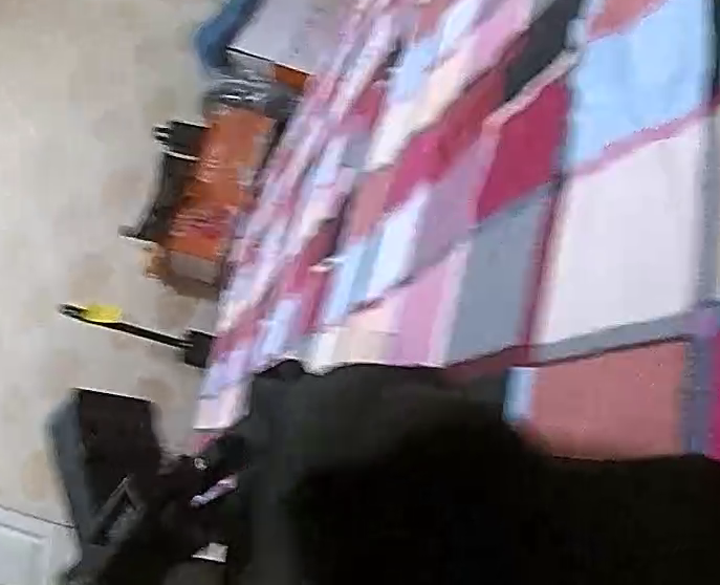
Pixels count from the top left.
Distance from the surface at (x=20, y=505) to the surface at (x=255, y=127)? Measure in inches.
Approximately 61.2 inches.
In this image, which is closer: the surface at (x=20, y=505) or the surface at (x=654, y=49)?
The surface at (x=654, y=49), it seems.
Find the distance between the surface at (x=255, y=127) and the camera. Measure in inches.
Somewhere near 85.4 inches.
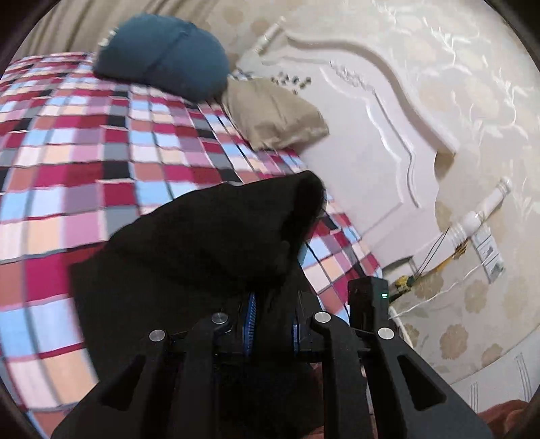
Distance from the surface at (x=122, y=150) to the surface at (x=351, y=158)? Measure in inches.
Approximately 29.4 inches.
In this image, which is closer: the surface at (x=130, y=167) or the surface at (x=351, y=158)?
The surface at (x=130, y=167), it seems.
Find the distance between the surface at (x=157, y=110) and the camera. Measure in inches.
Somewhere near 18.4 inches.
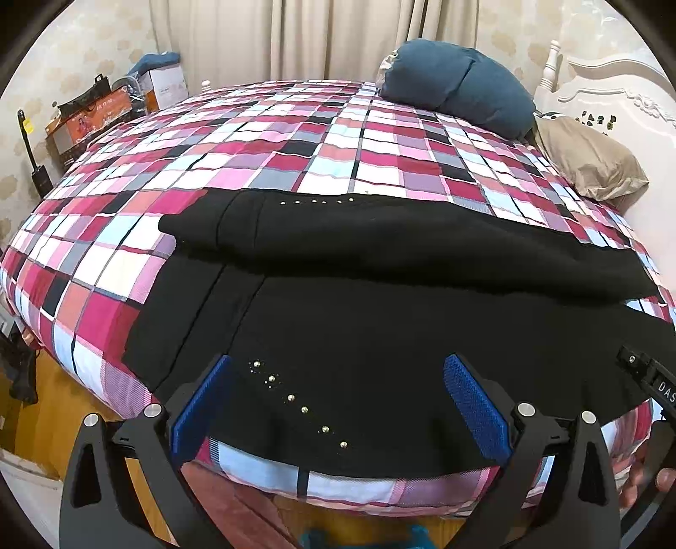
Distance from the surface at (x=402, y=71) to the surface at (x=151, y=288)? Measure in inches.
Approximately 33.1 inches.
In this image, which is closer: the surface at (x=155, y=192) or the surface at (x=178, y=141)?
The surface at (x=155, y=192), it seems.
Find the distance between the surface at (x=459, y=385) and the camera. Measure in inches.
Somewhere near 3.8 inches.
